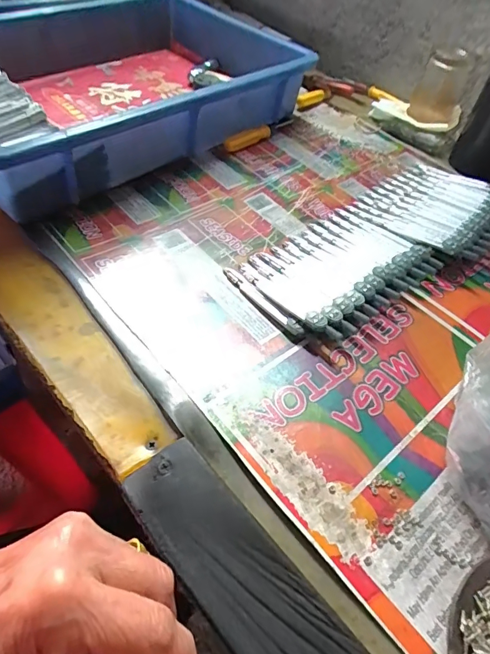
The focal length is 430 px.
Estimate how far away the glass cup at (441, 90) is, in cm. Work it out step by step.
Opposite edges: (457, 48), (423, 123)
Real size ~ 10.7 cm
Size in pixels = sqrt((457 - 423)**2 + (123 - 48)**2) = 82 px
Depth = focal length * real size / size in pixels = 430 * 10.7 / 82 = 56.1 cm
